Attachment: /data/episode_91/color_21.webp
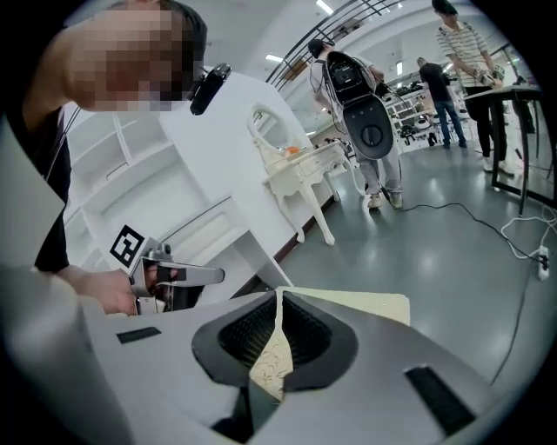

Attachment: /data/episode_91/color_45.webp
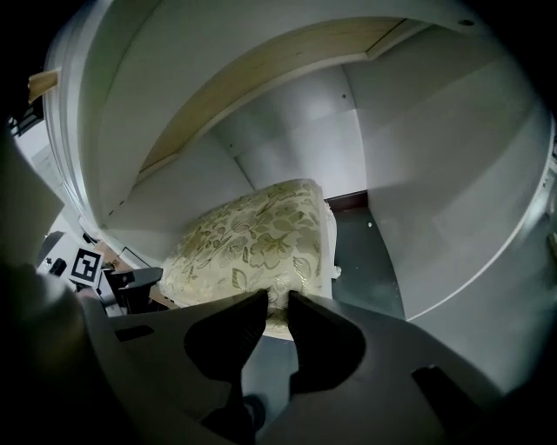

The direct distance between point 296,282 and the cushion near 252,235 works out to 6.7 cm.
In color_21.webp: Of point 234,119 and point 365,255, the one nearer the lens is point 365,255.
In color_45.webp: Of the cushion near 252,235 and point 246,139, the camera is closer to the cushion near 252,235.
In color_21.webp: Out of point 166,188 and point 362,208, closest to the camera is point 166,188.
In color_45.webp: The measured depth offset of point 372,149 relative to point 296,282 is 29.4 cm.
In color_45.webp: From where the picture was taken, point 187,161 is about 38.6 cm away.
